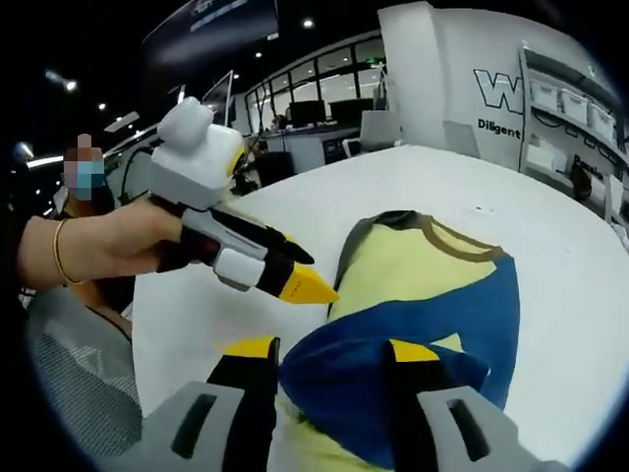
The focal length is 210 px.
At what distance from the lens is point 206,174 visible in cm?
11.5

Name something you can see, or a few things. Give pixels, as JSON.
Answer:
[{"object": "bracelet", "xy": [57, 252]}, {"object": "shirt", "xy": [403, 261]}, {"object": "blue cloth", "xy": [339, 379]}]

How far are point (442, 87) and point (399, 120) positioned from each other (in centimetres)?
70.3

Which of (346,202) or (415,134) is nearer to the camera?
(346,202)

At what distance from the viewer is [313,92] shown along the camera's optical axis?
11.461 feet

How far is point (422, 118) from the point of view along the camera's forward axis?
71.87 inches

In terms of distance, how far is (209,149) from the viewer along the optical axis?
0.11 m

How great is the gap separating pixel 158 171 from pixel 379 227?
0.26 metres

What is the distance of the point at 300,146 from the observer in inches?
82.41

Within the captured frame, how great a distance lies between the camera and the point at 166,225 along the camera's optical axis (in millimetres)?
114

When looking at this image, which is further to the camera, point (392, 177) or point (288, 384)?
point (392, 177)

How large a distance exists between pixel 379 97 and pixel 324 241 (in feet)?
8.14

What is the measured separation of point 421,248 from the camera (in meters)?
0.25

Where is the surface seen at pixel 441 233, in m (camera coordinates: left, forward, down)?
(-0.171, 0.273, -0.019)

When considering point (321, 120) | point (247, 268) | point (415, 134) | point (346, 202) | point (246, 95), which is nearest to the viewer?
point (247, 268)

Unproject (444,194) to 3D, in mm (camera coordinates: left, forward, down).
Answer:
(-260, 391, -114)

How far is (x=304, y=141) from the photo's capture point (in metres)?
2.01

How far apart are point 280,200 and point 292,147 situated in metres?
2.05
